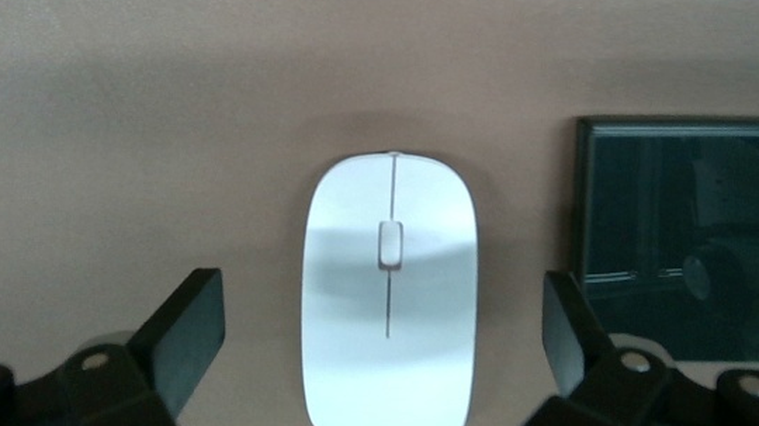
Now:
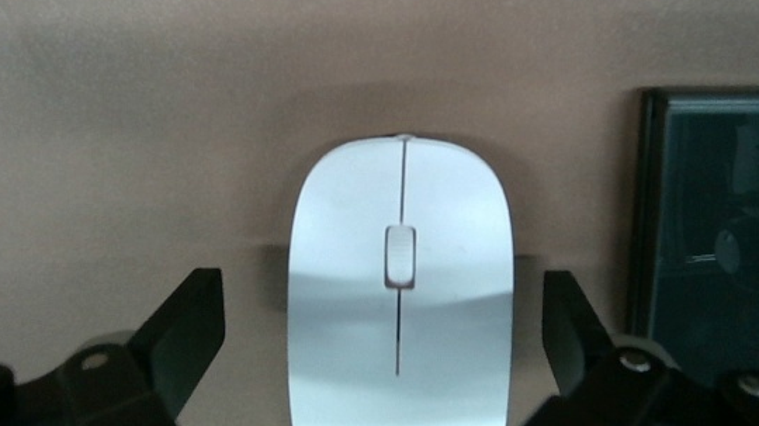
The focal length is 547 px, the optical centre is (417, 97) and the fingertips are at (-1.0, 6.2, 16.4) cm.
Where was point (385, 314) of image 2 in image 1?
[378, 291]
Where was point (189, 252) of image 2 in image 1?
[220, 246]
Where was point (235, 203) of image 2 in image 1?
[259, 206]
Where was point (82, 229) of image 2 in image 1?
[133, 227]
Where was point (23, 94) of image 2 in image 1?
[91, 117]
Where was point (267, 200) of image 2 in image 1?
[284, 203]
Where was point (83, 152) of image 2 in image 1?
[137, 164]
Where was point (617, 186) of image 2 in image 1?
[559, 195]
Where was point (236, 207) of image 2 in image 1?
[259, 209]
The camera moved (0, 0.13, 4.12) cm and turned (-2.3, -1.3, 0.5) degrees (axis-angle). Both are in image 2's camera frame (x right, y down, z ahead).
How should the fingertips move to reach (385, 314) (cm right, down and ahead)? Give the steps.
Same point in image 1: (378, 291)
Lens distortion: small
With the camera's turn undone = (378, 291) rotated by (2.3, 1.3, -0.5) degrees = (392, 267)
Parallax in y = 267 - 314 = -47 px
Pixels from centre = 267 - 97 = 170 px
Depth = (focal length · move down - pixels from centre · move ahead) / parallax = (547 · 0.13 - 170 · 4.12) / (-47) = (71.11 - 700.4) / (-47) = -629.29 / (-47) = 13.4 cm
Right of the camera = (x - centre x) · depth / focal length = (385 - 417) · 13.4 / 547 = -0.8 cm
Down from the camera = (y - centre y) · depth / focal length = (314 - 97) · 13.4 / 547 = 5.3 cm
From the fingertips = (right, down, depth) - fingertips = (-0.8, 5.3, 13.4) - (-1.0, 6.2, 16.4) = (0.2, -0.9, -3.0) cm
Is that point where the fingertips would close? maybe
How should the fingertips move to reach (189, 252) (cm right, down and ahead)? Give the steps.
Same point in image 1: (220, 246)
Lens distortion: small
With the camera's turn undone = (220, 246) rotated by (2.3, 1.3, -0.5) degrees = (237, 223)
Parallax in x = 237 - 189 = 48 px
Pixels from centre = 237 - 417 = -180 px
Depth = (focal length · move right - pixels from centre · move ahead) / parallax = (547 · 0 - (-180) · 4.12) / 48 = (0 - (-741.6)) / 48 = 741.6 / 48 = 15.5 cm
Right of the camera = (x - centre x) · depth / focal length = (189 - 417) · 15.5 / 547 = -6.5 cm
Down from the camera = (y - centre y) · depth / focal length = (252 - 97) · 15.5 / 547 = 4.4 cm
From the fingertips = (right, down, depth) - fingertips = (-6.5, 4.4, 15.5) - (-1.0, 6.2, 16.4) = (-5.5, -1.8, -0.9) cm
Is that point where the fingertips would close? no
